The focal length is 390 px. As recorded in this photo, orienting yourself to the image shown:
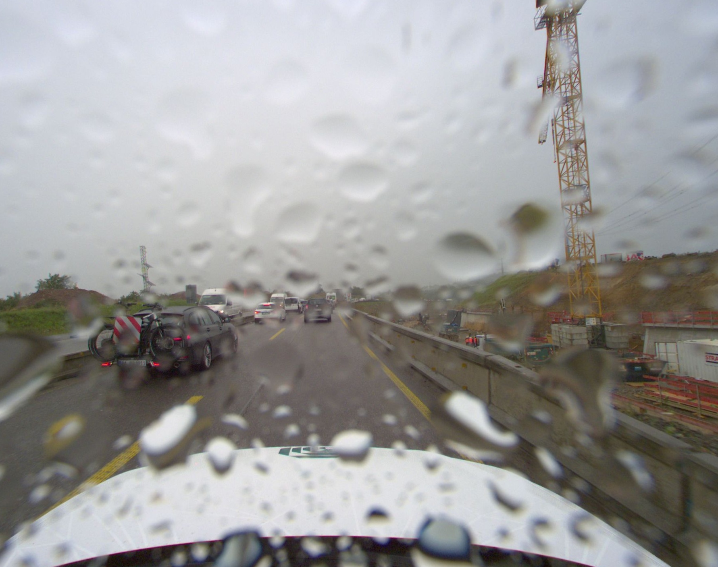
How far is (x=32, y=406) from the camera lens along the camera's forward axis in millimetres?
5358

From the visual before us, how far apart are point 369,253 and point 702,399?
2051 centimetres

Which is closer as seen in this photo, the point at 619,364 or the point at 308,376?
the point at 308,376

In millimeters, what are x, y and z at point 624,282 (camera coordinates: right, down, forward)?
(52053, -19, 86819)

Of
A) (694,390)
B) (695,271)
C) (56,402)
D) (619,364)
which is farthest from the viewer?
(695,271)

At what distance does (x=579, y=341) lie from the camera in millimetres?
35256

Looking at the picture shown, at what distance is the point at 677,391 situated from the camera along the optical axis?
23.6 metres

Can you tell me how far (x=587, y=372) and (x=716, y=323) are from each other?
44.9 ft

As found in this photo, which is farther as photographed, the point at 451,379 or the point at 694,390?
the point at 694,390

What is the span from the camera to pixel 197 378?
7.12 meters

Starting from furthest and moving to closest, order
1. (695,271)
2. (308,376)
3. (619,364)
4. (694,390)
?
(695,271) > (619,364) > (694,390) > (308,376)

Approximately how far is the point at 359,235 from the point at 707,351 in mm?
24526

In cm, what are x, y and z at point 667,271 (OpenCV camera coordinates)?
(5538, -206, 8066)

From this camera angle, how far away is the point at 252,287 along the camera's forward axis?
24702 millimetres

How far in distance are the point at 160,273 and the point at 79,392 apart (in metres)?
2.36

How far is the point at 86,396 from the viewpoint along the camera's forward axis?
19.1 feet

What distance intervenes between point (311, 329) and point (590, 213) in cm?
2670

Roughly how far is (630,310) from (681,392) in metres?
61.5

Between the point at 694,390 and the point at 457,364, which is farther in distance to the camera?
the point at 694,390

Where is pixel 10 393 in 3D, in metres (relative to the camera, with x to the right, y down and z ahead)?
(-5.54, 1.72, 5.43)

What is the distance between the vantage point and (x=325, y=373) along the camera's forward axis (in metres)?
7.93

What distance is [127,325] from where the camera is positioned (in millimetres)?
6270

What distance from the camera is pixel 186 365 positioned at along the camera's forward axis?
665 cm
